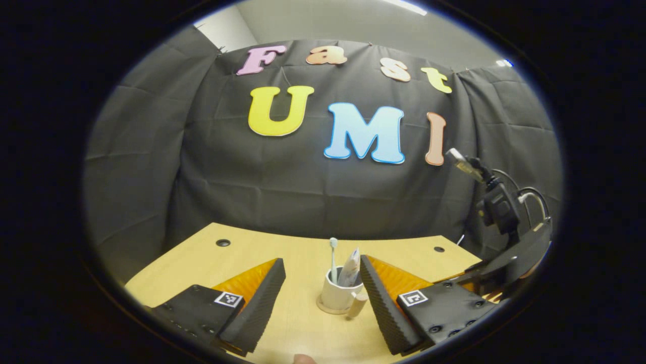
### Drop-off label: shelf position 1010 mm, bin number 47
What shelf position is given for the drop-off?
1010 mm

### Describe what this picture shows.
A fisheye view shows an open two-fingered gripper over a light wooden table with a cup holding a toothbrush and a tube, in front of a dark cloth backdrop with colorful letters.

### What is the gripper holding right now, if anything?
Nothing

### What distance is the toothpaste @ (351,273) from the camera at?
27.4 cm.

### In this picture, how far from the camera is the spot @ (328,307)?
28.1 cm.

### is the desktop @ (303,258) further away than 38 cm from cam
(Y/N)
Y.

